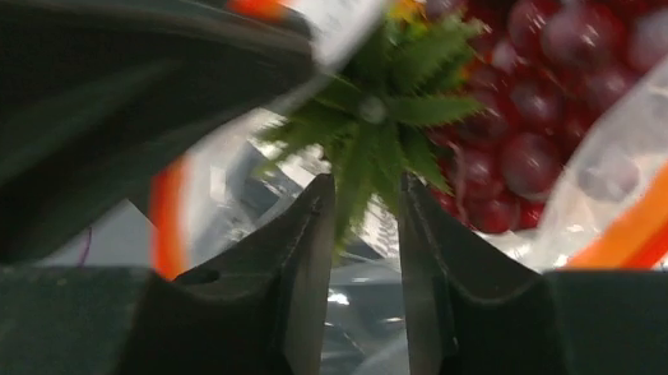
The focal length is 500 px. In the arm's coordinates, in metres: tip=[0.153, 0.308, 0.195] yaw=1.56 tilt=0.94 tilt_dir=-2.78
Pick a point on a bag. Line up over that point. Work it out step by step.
Bag: pixel (587, 121)
Going straight down, the gripper lands at: (500, 146)
Gap right in the image ≈ 0.059 m
Gap up in the image ≈ 0.019 m
Image right, in the arm's axes = (cos(yaw), sin(yaw)) = (cos(1.56), sin(1.56)) = (0.011, 1.000)
Image up, in the arm's axes = (-sin(yaw), cos(yaw)) = (-1.000, 0.011)
Move = gap right · image right + gap up · image up = 0.059 · (0.011, 1.000) + 0.019 · (-1.000, 0.011) = (-0.018, 0.059) m
New position = tip + move = (0.153, 0.308) + (-0.018, 0.059) = (0.135, 0.367) m
Length of the move = √((-0.018)² + 0.059²) = 0.062 m
Lined up to begin with (within 0.02 m)? 0.062 ≥ 0.02, so no
